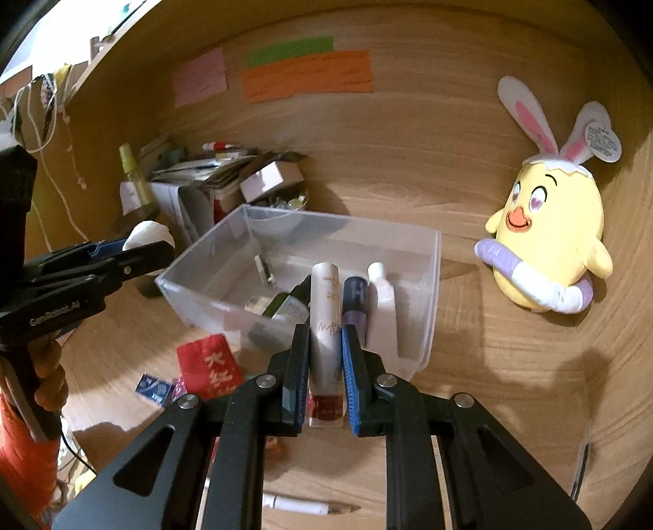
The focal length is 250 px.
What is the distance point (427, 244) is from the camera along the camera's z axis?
0.255 meters

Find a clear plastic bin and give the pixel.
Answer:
(425, 261)

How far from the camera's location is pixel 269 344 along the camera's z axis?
0.203m

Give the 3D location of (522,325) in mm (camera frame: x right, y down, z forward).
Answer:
(231, 62, 218)

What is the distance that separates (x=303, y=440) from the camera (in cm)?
17.0

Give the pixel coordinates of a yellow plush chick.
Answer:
(555, 241)

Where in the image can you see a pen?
(310, 508)

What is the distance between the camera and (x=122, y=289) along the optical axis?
33.9 centimetres

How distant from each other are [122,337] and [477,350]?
437 mm

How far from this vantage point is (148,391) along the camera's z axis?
7.67 inches

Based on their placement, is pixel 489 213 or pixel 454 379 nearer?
pixel 454 379

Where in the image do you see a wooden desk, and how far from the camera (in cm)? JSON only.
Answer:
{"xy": [490, 387], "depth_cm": 17.7}

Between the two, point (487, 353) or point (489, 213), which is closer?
point (487, 353)

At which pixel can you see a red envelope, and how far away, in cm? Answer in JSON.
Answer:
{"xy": [212, 367], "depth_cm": 20.1}

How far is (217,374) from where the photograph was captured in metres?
0.197

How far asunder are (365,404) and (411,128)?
0.334 m

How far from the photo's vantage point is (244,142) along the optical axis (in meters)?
0.383

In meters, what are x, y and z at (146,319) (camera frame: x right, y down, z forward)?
(-0.244, 0.067, 0.285)

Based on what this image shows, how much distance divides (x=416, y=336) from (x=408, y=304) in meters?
0.044

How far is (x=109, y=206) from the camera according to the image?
0.357 metres

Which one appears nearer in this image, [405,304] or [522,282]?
[522,282]

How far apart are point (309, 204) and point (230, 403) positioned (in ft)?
1.269
